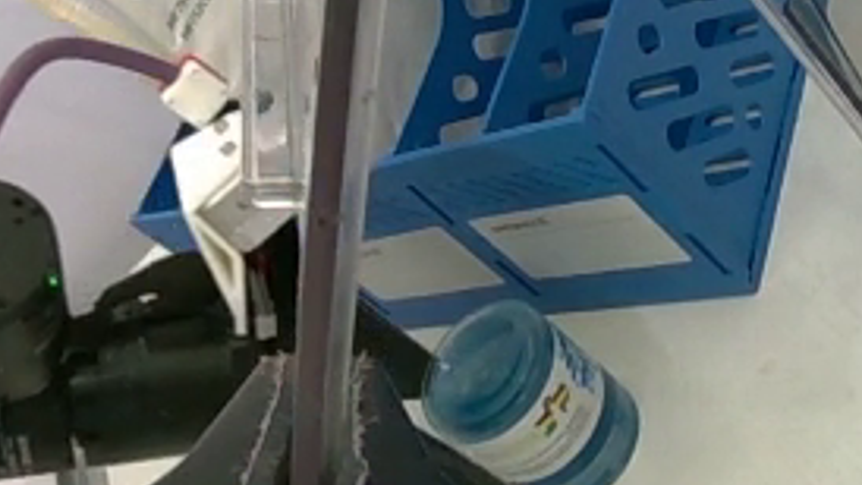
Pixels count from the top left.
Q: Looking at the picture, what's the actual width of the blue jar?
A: Around 6.0 centimetres.
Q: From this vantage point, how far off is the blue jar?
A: Around 48.7 centimetres.
